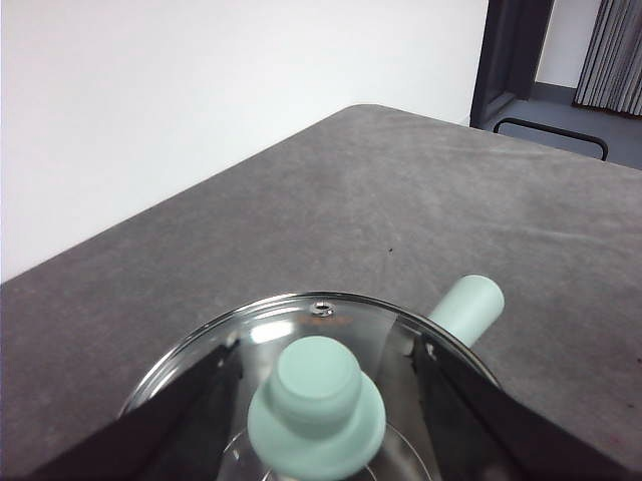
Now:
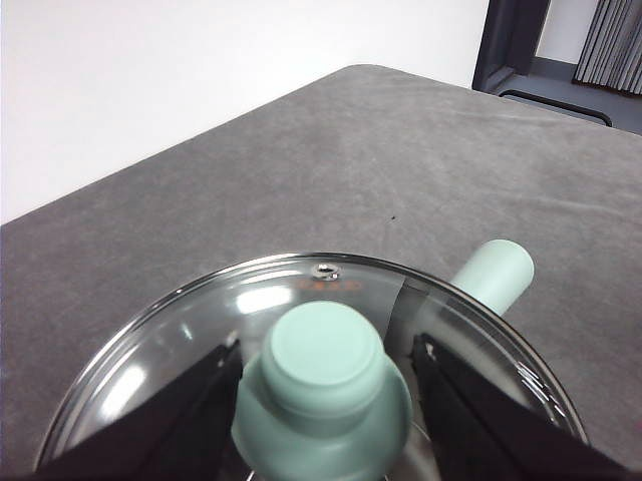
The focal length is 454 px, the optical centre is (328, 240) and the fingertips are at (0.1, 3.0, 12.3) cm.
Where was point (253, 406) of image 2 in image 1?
[265, 415]
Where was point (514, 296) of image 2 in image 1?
[486, 324]
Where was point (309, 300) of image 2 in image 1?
[307, 333]
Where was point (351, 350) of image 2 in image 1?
[336, 372]
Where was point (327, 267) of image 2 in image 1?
[323, 304]
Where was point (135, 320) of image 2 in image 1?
[173, 349]
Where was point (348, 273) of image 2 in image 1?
[341, 309]
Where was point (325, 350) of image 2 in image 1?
[317, 373]
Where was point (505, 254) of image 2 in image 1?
[477, 287]
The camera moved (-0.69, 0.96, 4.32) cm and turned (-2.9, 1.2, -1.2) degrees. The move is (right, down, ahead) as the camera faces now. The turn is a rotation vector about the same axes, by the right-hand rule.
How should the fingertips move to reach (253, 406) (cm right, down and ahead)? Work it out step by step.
In image 1: (265, 415)
Lens distortion: small
With the camera's turn undone = (265, 415) rotated by (2.9, -1.2, 1.2) degrees = (253, 388)
Disparity in y = 388 − 406 = -18 px
Pixels from centre = 388 − 240 = 148 px
Depth = (focal length × move down − pixels from centre × move ahead) ÷ disparity = (454 × 0.96 − 148 × 4.32) ÷ (-18) = (435.84 − 639.36) ÷ (-18) = -203.52 ÷ (-18) = 11.3 cm
Right of the camera = (x − centre x) × depth ÷ focal length = (253 − 328) × 11.3 ÷ 454 = -1.9 cm
Down from the camera = (y − centre y) × depth ÷ focal length = (406 − 240) × 11.3 ÷ 454 = 4.1 cm
Offset = (right, down, depth) − fingertips = (-1.9, 4.1, 11.3) − (0.1, 3.0, 12.3) = (-2.0, 1.1, -1.0) cm
Would the fingertips close on that exact spot? yes
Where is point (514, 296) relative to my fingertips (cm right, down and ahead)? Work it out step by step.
In image 1: (486, 324)
Lens distortion: small
With the camera's turn undone = (486, 324) rotated by (2.9, -1.2, 1.2) degrees = (473, 303)
Disparity in x = 473 − 514 = -41 px
Pixels from centre = 473 − 328 = 145 px
Depth = (focal length × move right − pixels from centre × move ahead) ÷ disparity = (454 × (-0.69) − 145 × 4.32) ÷ (-41) = (-313.26 − 626.4) ÷ (-41) = -939.66 ÷ (-41) = 22.9 cm
Right of the camera = (x − centre x) × depth ÷ focal length = (514 − 328) × 22.9 ÷ 454 = 9.4 cm
Down from the camera = (y − centre y) × depth ÷ focal length = (296 − 240) × 22.9 ÷ 454 = 2.8 cm
Offset = (right, down, depth) − fingertips = (9.4, 2.8, 22.9) − (0.1, 3.0, 12.3) = (9.3, -0.2, 10.6) cm
Would the fingertips close on that exact spot? no
